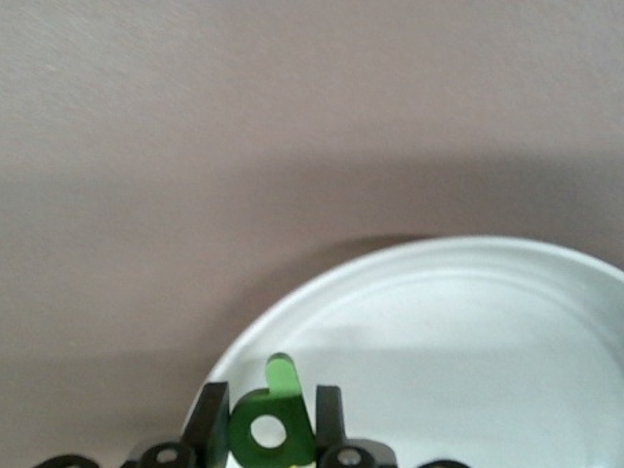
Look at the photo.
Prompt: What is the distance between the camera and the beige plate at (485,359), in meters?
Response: ~0.197 m.

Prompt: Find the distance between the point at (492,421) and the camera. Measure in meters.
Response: ~0.203 m.

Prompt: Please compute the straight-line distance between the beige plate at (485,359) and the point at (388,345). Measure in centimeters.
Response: ~3.6 cm.

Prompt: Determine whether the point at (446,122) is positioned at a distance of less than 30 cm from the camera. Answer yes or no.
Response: Yes.

